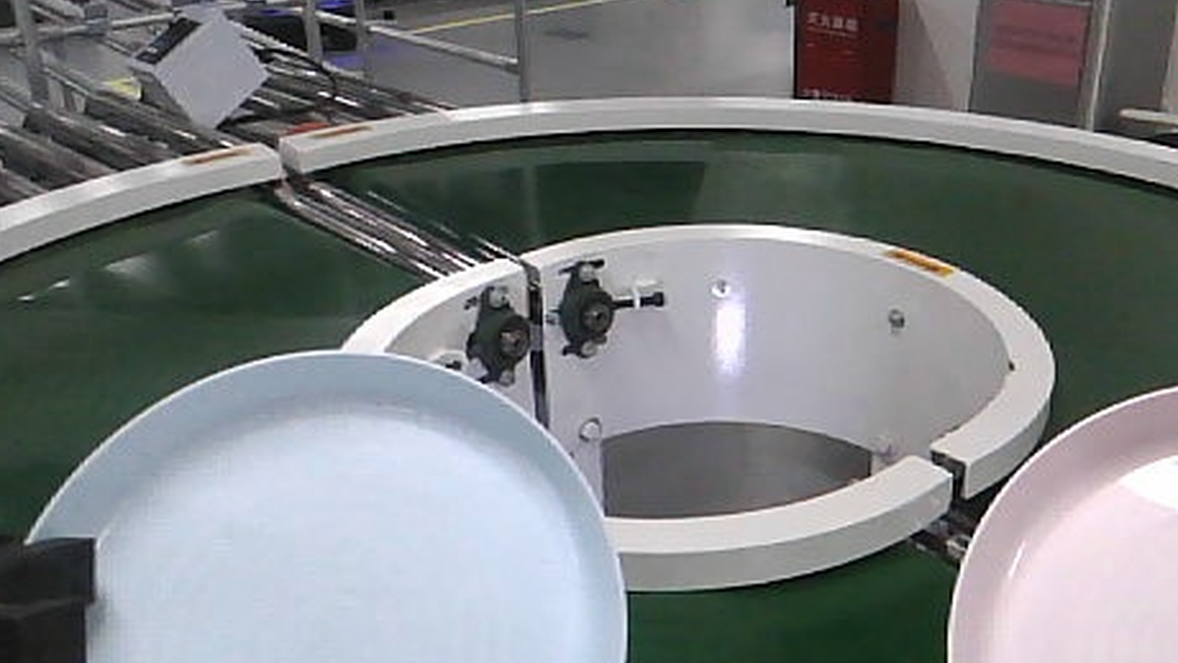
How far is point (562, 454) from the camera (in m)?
0.426
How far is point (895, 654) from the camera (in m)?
0.806
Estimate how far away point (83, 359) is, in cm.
118.7
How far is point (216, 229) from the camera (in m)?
1.514
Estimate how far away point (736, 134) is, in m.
1.841
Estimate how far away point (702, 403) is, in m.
1.446
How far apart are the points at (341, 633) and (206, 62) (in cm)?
184.3
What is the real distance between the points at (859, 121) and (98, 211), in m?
1.010
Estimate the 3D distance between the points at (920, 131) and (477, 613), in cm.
147.3
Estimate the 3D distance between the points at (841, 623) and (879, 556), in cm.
6.8
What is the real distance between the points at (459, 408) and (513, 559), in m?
0.055
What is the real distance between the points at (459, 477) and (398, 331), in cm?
73.8
